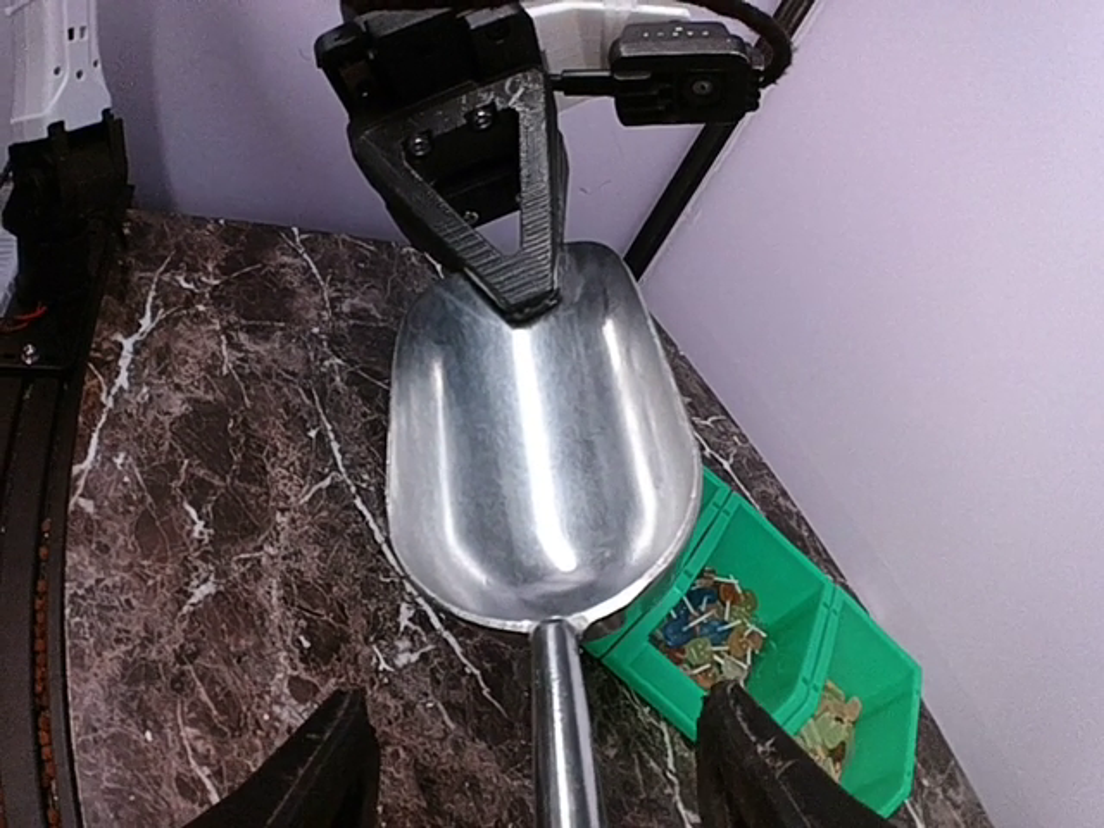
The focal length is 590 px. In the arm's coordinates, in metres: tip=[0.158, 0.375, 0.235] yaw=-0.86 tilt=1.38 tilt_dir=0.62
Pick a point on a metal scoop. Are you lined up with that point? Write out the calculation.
Metal scoop: at (545, 466)
Spot straight below the gripper: (537, 715)
Offset right in the picture ~ -0.003 m
Offset up in the picture ~ 0.052 m
Picture right, in the arm's axes = (cos(yaw), sin(yaw)) = (cos(-0.86), sin(-0.86)) = (0.652, -0.758)
Picture up, in the arm's axes = (-sin(yaw), cos(yaw)) = (0.758, 0.652)
Move = offset right * picture right + offset up * picture up = -0.003 * (0.652, -0.758) + 0.052 * (0.758, 0.652) = (0.037, 0.036) m
Goal = tip + move = (0.158, 0.375) + (0.037, 0.036) = (0.195, 0.411) m
Distance to move = sqrt(0.037**2 + 0.036**2) = 0.052 m
Lined up (within 0.02 m)? 0.052 >= 0.02, so no
